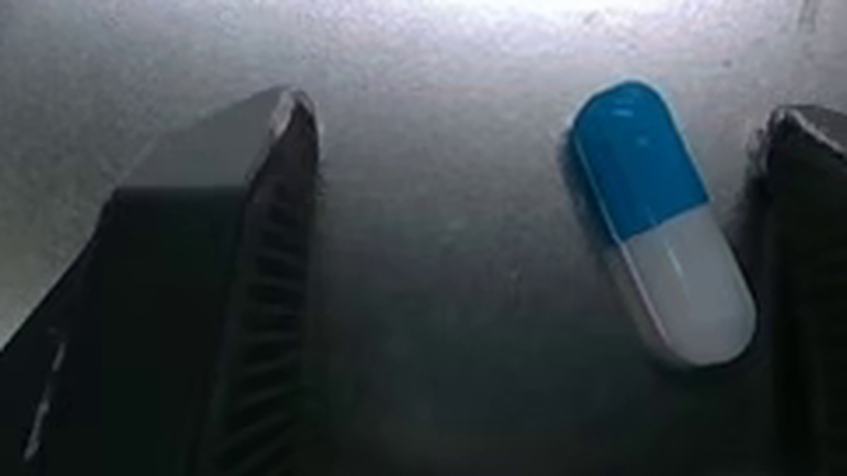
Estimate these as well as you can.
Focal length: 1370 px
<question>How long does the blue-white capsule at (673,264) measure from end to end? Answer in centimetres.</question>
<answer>~2.2 centimetres</answer>
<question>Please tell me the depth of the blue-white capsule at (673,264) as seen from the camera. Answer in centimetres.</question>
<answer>~10.2 centimetres</answer>
